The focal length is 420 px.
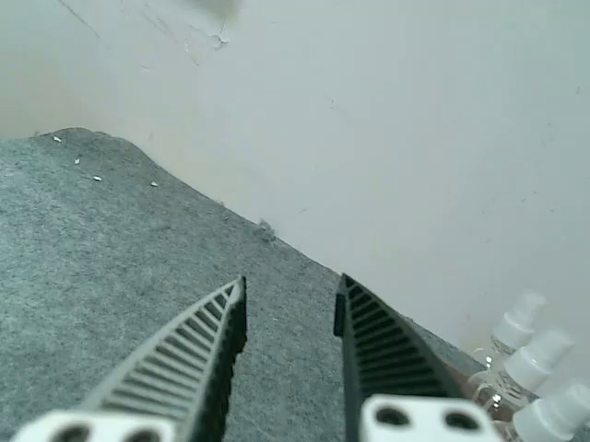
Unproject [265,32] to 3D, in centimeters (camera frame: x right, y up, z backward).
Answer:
(-3.1, 21.7, -47.3)

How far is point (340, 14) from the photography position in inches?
17.24

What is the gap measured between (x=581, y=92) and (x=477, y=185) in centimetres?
12.1

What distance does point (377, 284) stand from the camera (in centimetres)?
51.0

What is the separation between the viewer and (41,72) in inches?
24.08

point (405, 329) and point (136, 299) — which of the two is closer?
point (405, 329)

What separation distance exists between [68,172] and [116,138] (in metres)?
0.127

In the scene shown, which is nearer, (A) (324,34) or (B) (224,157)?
(A) (324,34)

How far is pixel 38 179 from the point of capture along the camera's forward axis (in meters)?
0.445

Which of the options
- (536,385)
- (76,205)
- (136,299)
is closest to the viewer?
(536,385)

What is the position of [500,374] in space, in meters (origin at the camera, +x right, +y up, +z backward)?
(0.137, -0.100, -0.276)

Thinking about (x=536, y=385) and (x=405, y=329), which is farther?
(x=536, y=385)

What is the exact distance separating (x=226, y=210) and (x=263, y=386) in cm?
27.7

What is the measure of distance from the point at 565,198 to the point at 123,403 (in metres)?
0.450

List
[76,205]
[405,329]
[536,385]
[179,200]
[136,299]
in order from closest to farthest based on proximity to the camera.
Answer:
[405,329] → [536,385] → [136,299] → [76,205] → [179,200]

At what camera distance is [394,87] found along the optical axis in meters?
0.439

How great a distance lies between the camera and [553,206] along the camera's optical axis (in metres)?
0.416

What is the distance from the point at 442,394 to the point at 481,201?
1.304ft

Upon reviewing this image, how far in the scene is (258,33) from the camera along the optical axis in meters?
0.476

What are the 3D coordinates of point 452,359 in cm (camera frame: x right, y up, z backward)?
(17.8, -15.2, -46.7)

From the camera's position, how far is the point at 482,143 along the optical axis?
42.3cm

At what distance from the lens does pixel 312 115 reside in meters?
0.480

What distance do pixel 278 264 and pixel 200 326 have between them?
382mm
